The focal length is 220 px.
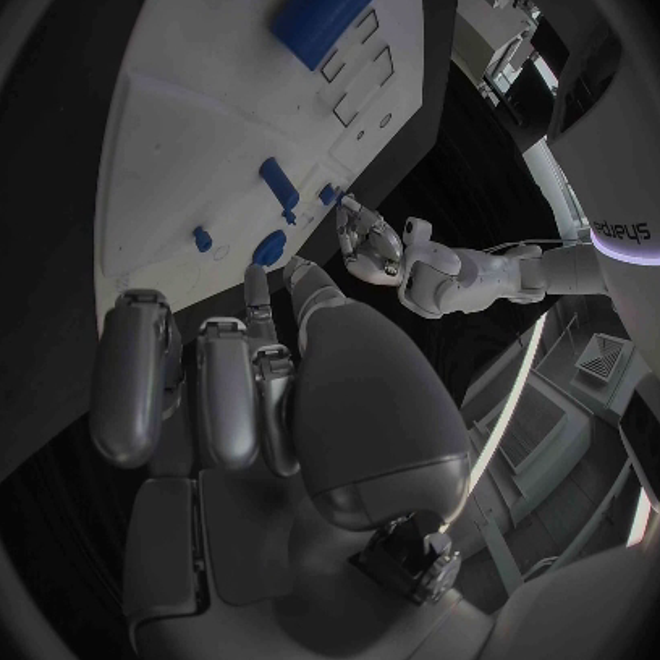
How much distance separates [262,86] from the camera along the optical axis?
0.329ft

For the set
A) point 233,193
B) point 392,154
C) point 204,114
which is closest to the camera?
point 204,114

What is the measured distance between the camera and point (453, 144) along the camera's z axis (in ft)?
3.517

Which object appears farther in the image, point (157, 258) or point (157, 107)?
point (157, 258)

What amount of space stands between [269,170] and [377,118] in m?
0.178

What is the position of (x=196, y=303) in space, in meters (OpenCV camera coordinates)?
(-0.190, -0.029, 0.273)

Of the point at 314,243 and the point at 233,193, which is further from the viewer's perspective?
the point at 314,243

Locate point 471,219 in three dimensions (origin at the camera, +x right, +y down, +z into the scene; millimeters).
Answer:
(943, -566, 1202)

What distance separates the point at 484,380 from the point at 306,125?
328.6cm

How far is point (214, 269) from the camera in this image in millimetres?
240

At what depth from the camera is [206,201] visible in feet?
0.429

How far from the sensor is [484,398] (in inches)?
95.60

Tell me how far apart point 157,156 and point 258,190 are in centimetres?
10.3

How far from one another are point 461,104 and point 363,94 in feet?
5.019

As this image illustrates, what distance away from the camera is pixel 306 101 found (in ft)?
0.449

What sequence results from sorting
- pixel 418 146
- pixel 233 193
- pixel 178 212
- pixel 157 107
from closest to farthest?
pixel 157 107, pixel 178 212, pixel 233 193, pixel 418 146

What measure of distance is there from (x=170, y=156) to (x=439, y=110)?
0.541 metres

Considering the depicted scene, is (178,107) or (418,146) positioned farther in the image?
(418,146)

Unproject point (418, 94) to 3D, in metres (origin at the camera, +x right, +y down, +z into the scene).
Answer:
(0.143, -0.284, 0.244)

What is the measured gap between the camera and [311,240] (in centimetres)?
46.8

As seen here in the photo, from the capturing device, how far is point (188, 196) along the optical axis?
114 mm

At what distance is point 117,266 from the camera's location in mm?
98

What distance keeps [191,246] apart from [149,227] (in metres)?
0.051
